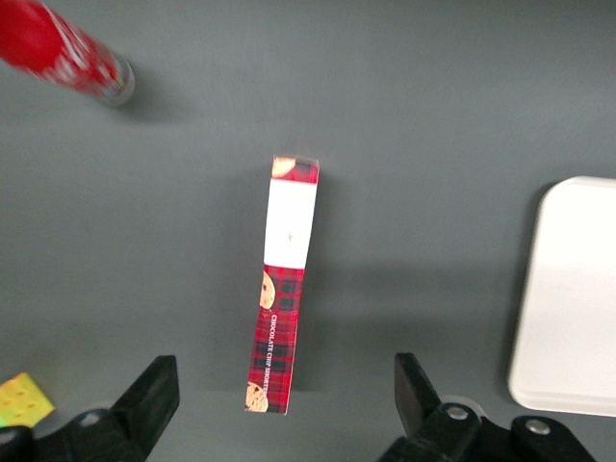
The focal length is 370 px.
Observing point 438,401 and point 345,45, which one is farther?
point 345,45

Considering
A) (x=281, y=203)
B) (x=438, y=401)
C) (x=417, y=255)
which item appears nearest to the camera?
(x=438, y=401)

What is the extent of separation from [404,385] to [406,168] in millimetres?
295

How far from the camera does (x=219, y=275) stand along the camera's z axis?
1.335 ft

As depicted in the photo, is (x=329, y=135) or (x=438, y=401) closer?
(x=438, y=401)

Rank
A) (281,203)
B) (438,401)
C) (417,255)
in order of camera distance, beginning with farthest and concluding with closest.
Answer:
(417,255) → (281,203) → (438,401)

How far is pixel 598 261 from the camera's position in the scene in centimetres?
41.0

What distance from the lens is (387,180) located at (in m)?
0.392

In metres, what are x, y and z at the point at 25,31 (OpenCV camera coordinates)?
(-0.178, -0.128, 0.233)

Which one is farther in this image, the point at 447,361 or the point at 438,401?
the point at 447,361

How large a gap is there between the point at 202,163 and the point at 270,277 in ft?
0.467

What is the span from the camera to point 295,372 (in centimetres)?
42.8

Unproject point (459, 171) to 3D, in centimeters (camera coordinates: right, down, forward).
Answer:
(15.6, -6.8, 39.1)

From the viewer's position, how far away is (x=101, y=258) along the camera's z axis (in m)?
0.403

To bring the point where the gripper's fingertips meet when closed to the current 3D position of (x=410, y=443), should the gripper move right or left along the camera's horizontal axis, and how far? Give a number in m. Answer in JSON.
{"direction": "right", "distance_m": 0.035}

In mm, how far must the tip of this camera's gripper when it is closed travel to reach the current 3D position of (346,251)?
250

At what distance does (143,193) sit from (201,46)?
16.1 cm

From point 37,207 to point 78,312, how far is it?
0.121 metres

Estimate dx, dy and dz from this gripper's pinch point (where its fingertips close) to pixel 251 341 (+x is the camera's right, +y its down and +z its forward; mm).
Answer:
(-54, 66, 256)

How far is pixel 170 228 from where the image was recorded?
0.399 m

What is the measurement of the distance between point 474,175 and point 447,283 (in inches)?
4.72

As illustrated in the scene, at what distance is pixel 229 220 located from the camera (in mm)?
397

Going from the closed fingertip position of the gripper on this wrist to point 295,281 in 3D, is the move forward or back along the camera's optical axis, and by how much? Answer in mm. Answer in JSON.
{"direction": "forward", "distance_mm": 186}

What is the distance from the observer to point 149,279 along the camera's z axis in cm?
40.8

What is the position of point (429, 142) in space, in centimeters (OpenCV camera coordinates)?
(12.3, -9.7, 38.6)

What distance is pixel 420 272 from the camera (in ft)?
1.348

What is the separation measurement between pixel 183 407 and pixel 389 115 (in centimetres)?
39.8
